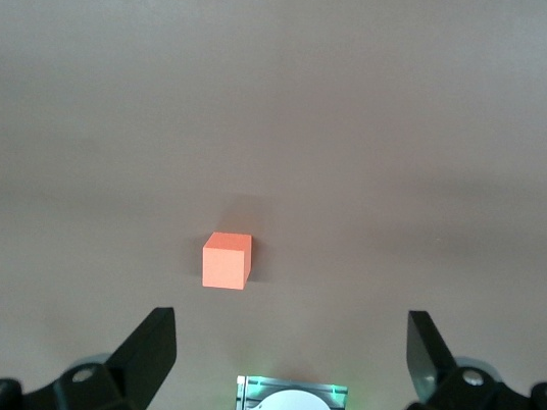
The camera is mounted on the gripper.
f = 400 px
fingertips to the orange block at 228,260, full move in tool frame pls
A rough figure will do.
left by 5 in / down by 4 in / forward by 16 in

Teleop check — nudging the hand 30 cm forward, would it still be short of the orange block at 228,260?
yes

